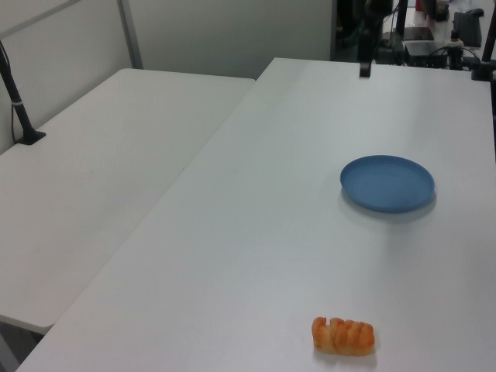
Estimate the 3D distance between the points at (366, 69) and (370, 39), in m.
0.069
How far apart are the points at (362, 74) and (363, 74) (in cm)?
0.4
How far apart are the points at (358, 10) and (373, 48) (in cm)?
7.8
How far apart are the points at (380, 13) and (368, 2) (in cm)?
3.2
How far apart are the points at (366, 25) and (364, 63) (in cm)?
7.3
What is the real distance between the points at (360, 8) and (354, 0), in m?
0.023
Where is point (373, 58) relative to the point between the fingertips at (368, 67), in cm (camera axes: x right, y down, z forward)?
1.8, -2.8, 2.9
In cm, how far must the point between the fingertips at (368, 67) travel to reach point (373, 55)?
4.5
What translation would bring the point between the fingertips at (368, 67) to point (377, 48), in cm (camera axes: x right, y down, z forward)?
2.1, -4.5, 1.2
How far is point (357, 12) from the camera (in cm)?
90.8
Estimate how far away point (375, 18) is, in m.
0.897
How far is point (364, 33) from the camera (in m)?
0.890
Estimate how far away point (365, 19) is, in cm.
90.4
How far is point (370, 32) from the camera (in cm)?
88.8
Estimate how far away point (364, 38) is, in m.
0.894
